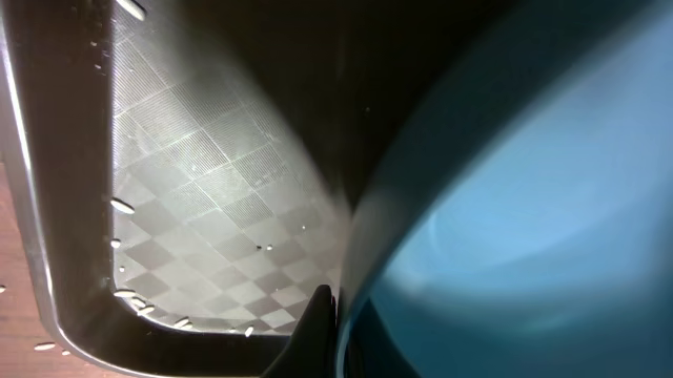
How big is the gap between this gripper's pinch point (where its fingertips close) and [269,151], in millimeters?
48

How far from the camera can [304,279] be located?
0.137m

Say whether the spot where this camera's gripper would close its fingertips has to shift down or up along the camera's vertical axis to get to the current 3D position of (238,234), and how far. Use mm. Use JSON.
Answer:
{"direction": "up", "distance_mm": 19}

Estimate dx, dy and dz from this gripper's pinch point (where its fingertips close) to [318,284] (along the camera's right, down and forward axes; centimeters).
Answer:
(-0.6, 0.5, 4.6)

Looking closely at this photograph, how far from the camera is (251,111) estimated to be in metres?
0.088

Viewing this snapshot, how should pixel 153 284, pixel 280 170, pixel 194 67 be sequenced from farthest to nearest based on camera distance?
1. pixel 153 284
2. pixel 280 170
3. pixel 194 67

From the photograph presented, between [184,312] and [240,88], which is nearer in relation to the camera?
[240,88]

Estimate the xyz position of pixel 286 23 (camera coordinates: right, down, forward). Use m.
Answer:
(-0.010, -0.037, 0.076)

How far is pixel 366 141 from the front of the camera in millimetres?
99

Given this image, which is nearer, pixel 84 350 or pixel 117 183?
pixel 117 183

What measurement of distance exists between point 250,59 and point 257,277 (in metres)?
0.084

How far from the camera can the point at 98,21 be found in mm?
70

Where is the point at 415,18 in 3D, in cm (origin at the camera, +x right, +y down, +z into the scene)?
(1.9, -4.0, 8.0)

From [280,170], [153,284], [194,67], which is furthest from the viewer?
[153,284]

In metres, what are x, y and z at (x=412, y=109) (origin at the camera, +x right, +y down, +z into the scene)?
(0.022, -0.021, 0.093)

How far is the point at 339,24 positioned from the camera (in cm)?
7.8

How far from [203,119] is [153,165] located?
2.1cm

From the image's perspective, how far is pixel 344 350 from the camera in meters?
0.065

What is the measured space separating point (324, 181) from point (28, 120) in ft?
0.239

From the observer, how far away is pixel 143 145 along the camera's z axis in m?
0.089

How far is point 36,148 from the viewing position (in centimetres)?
7.7

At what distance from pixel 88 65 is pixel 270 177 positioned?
5.1 cm

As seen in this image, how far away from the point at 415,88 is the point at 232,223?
0.229 ft

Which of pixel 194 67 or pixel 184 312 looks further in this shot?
pixel 184 312

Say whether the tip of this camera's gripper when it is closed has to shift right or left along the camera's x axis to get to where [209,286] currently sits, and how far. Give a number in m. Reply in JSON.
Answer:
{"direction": "left", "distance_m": 0.047}

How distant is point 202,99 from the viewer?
0.276 feet
